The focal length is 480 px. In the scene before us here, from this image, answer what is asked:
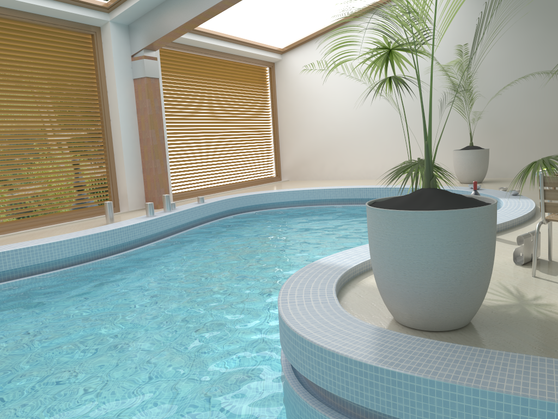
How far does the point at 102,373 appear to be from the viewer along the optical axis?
9.16 feet

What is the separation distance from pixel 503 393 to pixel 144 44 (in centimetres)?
758

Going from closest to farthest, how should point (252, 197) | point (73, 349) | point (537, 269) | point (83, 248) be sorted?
point (73, 349) < point (537, 269) < point (83, 248) < point (252, 197)

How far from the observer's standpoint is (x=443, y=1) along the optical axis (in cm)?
1002

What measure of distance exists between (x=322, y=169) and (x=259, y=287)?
8026 mm

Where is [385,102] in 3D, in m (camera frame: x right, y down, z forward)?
(2.42, -2.42, 10.97)

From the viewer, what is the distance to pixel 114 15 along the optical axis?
7574 millimetres

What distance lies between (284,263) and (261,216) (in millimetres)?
3354

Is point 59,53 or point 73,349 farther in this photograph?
point 59,53

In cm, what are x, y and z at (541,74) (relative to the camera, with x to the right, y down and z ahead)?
(507, -260, 932)

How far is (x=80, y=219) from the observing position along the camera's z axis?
24.7 ft

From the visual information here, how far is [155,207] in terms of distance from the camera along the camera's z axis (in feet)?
27.1

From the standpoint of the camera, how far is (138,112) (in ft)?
26.7

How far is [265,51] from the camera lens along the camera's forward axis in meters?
11.5

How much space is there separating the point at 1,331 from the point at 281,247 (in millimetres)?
3121

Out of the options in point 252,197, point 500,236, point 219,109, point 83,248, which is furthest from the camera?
point 219,109

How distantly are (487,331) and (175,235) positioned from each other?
5.30 metres

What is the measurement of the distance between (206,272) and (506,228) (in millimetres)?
3052

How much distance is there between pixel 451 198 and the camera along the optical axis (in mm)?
2416

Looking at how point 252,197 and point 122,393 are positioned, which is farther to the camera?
point 252,197

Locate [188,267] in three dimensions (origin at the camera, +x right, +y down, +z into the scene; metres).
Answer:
(-0.97, 0.62, 5.17)

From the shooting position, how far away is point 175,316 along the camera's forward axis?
3.68 metres

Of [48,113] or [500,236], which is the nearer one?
[500,236]
